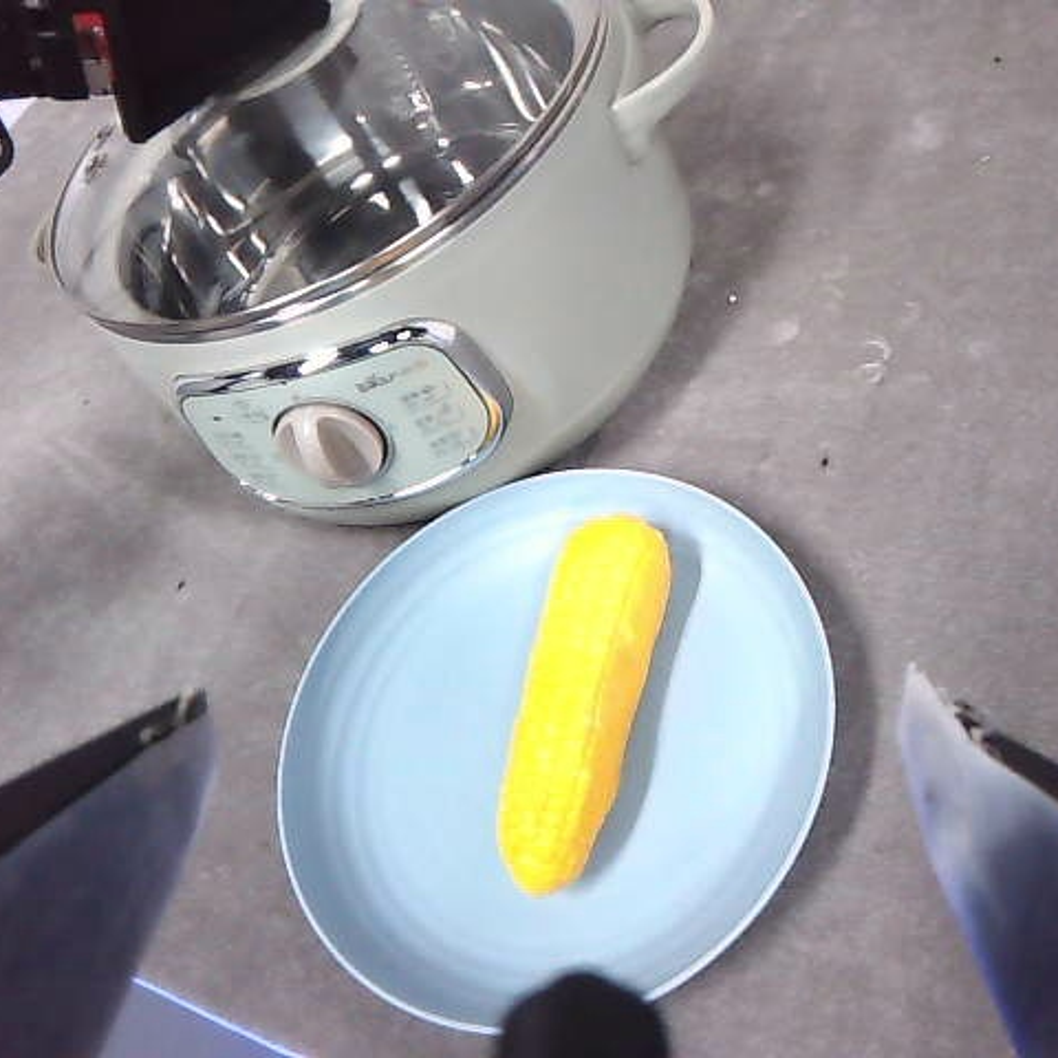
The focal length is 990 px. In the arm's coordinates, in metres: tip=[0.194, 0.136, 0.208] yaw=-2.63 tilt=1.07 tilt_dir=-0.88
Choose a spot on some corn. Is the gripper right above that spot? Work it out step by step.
Corn: pixel (605, 607)
Where the gripper would land: (781, 1037)
Gap right in the picture ≈ -0.037 m
Gap up in the picture ≈ 0.125 m
Picture right, in the arm's axes = (cos(yaw), sin(yaw)) = (cos(-2.63), sin(-2.63)) = (-0.872, -0.490)
Picture up, in the arm's axes = (-sin(yaw), cos(yaw)) = (0.490, -0.872)
Move = gap right × picture right + gap up × picture up = -0.037 × (-0.872, -0.490) + 0.125 × (0.490, -0.872) = (0.094, -0.091) m
Target = tip + move = (0.194, 0.136) + (0.094, -0.091) = (0.288, 0.045) m
Distance to move = √(0.094² + (-0.091)²) = 0.131 m
Lined up (within 0.02 m)? 0.131 ≥ 0.02, so no
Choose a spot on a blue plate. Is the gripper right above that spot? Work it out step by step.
Blue plate: pixel (408, 693)
Where the gripper would land: (781, 1037)
Gap right in the picture ≈ -0.126 m
Gap up in the picture ≈ 0.126 m
Picture right, in the arm's axes = (cos(yaw), sin(yaw)) = (cos(-2.63), sin(-2.63)) = (-0.872, -0.490)
Picture up, in the arm's axes = (-sin(yaw), cos(yaw)) = (0.490, -0.872)
Move = gap right × picture right + gap up × picture up = -0.126 × (-0.872, -0.490) + 0.126 × (0.490, -0.872) = (0.172, -0.048) m
Target = tip + move = (0.194, 0.136) + (0.172, -0.048) = (0.366, 0.088) m
Distance to move = √(0.172² + (-0.048)²) = 0.179 m
Lined up (within 0.02 m)? 0.179 ≥ 0.02, so no
